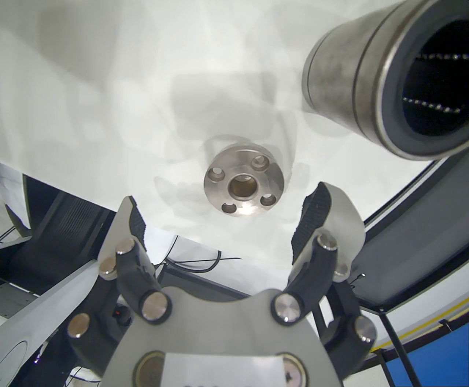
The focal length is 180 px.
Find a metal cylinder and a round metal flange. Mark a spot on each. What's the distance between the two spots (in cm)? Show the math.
Metal cylinder: pixel (366, 84), depth: about 4.8 cm
Round metal flange: pixel (243, 190), depth: about 12.0 cm
Difference across the image: about 4.5 cm
Depth difference = 12.0 - 4.8 = 7.2 cm
Total distance = sqrt(difference across the image^2 + depth difference^2) = sqrt(4.5^2 + 7.2^2) = 8.5 cm
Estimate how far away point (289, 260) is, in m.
0.197
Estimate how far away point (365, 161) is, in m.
0.125
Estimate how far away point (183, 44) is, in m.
0.097
